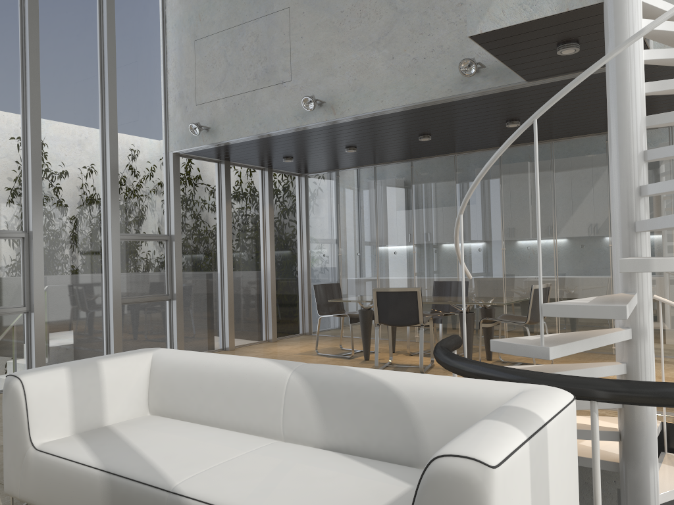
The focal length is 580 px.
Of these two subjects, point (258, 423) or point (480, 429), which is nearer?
point (480, 429)

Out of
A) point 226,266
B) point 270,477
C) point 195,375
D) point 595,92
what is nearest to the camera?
point 270,477

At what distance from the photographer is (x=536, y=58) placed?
4.35 metres

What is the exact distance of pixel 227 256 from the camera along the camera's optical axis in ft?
27.1

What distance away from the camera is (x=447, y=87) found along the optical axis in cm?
534

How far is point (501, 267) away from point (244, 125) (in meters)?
3.83

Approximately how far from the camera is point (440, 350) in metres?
3.37

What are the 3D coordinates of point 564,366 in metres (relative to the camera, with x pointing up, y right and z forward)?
(-0.64, 1.27, 3.26)

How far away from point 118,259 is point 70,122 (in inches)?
63.8

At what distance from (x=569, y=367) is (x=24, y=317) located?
5321 millimetres

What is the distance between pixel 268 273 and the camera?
9.03 m

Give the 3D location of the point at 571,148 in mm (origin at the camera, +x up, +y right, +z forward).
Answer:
(1304, 2953, 7345)

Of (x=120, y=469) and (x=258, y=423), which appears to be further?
(x=258, y=423)

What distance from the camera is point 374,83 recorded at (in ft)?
19.0

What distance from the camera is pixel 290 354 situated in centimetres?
774

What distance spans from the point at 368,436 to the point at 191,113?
5790 millimetres

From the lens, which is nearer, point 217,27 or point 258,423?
point 258,423

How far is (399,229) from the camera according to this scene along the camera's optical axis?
875cm

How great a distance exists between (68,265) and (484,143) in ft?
17.1

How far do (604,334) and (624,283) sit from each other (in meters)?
0.41

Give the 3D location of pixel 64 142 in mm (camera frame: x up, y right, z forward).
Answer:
(1219, -3018, 6456)

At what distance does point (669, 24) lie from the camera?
11.4ft

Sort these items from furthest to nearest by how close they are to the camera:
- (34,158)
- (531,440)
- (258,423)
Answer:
(34,158)
(258,423)
(531,440)
